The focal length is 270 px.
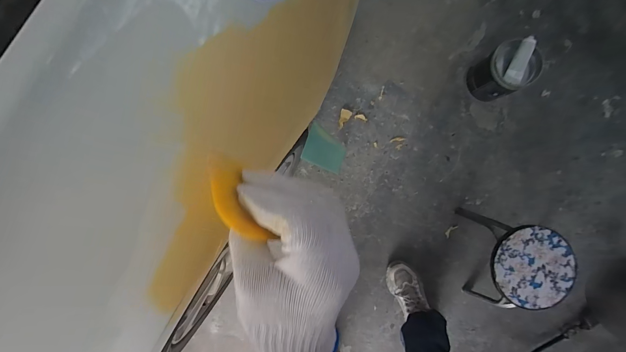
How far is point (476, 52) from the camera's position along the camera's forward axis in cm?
94.6

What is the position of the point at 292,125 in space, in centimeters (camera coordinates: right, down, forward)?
(-2.4, -5.9, 31.3)

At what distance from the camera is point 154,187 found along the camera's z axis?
18.8 cm

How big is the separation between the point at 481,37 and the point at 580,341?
3.666ft

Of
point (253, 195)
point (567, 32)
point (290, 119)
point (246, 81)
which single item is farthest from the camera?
point (567, 32)

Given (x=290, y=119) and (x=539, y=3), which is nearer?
(x=290, y=119)

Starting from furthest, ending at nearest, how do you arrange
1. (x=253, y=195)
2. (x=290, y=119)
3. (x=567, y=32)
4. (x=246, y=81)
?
(x=567, y=32), (x=290, y=119), (x=246, y=81), (x=253, y=195)

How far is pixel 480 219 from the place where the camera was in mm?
851

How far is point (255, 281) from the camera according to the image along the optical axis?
173mm

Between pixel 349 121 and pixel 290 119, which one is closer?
pixel 290 119

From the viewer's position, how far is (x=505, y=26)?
963mm

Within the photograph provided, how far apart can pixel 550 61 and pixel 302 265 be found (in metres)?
1.224

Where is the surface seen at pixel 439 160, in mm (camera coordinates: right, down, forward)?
(447, -56, 948)

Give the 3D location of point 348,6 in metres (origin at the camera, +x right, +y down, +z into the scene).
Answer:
(0.051, -0.247, 0.391)

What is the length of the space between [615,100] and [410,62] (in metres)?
0.759

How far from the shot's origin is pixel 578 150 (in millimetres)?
993

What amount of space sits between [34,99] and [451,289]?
3.657ft

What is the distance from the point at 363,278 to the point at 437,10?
0.990 metres

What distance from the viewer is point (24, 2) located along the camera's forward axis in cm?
12.5

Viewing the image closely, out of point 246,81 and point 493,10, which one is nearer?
point 246,81

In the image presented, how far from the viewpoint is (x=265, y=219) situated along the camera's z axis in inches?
6.48

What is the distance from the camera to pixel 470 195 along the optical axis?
951mm

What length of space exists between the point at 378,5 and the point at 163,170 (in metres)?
1.023
